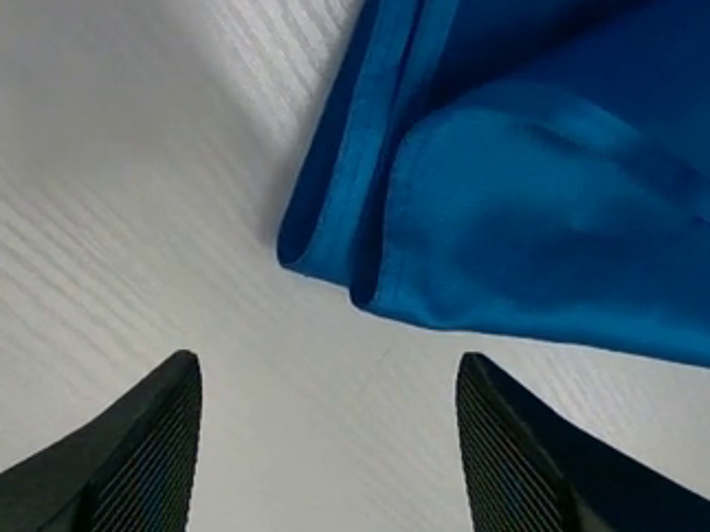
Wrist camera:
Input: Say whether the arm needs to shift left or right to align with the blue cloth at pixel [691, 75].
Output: right
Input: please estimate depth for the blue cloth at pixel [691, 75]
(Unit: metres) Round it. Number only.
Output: 0.21
